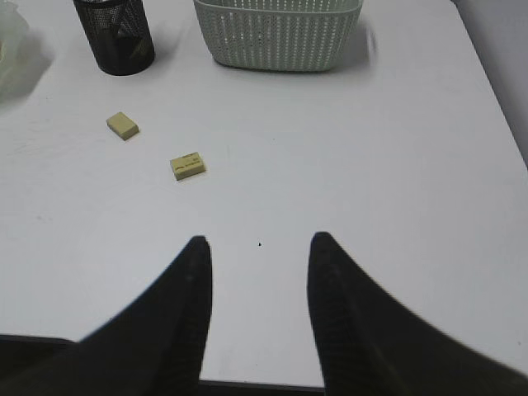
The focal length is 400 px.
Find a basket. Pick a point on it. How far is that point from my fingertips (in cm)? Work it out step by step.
Where the fingertips would meet: at (261, 267), depth ≈ 12.1 cm
Basket: at (278, 33), depth ≈ 47.3 cm
Ahead = object depth − fingertip depth = 47.3 − 12.1 = 35.2 cm
Right of the fingertips ≈ 1.6 cm
Down from the fingertips ≈ -19.9 cm
Total distance = √(ahead² + right² + down²) = √(35.2² + 1.6² + (-19.9)²) = 40.5 cm
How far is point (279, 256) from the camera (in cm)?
36.7
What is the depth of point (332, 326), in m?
0.094
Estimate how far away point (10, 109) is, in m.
0.486
